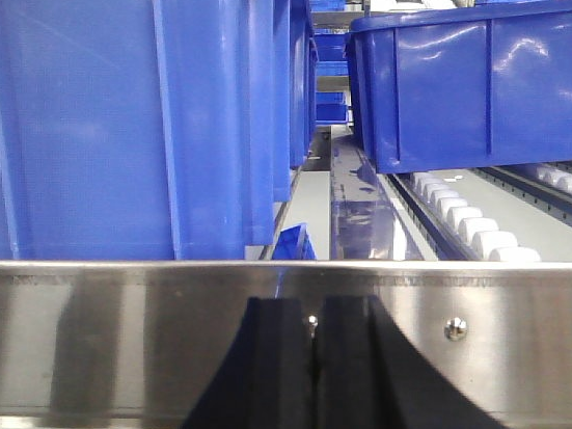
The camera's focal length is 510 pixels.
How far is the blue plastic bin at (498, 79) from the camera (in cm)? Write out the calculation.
Physical size: about 17.7 cm
Endpoints: (493, 6), (505, 163)
Size in the image = sqrt((505 - 493)^2 + (163 - 6)^2) = 157 px
Depth = focal length * physical size / size in the image = 510 * 17.7 / 157 = 57.5 cm
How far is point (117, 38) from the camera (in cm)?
20.1
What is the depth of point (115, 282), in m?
0.222
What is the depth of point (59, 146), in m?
0.212
